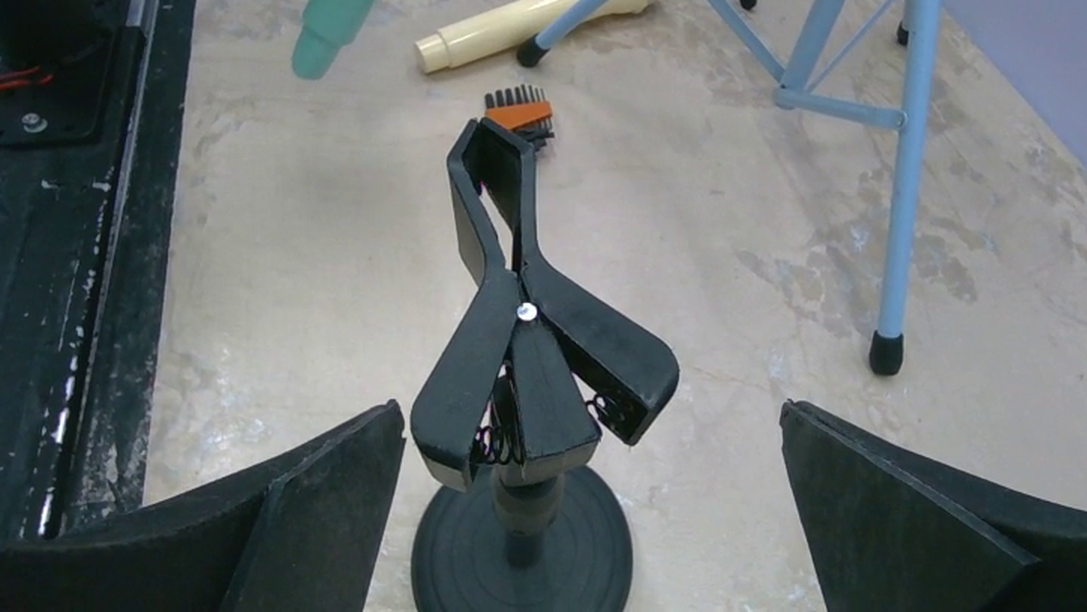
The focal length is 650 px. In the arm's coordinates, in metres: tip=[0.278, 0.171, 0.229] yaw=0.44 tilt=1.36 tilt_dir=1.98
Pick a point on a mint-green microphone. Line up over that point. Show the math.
Mint-green microphone: at (345, 12)
Going straight down, the gripper lands at: (591, 420)
Error right in the image ≈ -0.134 m
Error up in the image ≈ 0.288 m
Image right, in the arm's axes = (cos(yaw), sin(yaw)) = (cos(0.44), sin(0.44)) = (0.905, 0.426)
Image up, in the arm's axes = (-sin(yaw), cos(yaw)) = (-0.426, 0.905)
Move = error right * image right + error up * image up = -0.134 * (0.905, 0.426) + 0.288 * (-0.426, 0.905) = (-0.244, 0.204) m
New position = tip + move = (0.278, 0.171) + (-0.244, 0.204) = (0.034, 0.375) m
Distance to move = sqrt((-0.244)^2 + 0.204^2) = 0.318 m
Lined up before the move (within 0.02 m)? 0.318 >= 0.02, so no
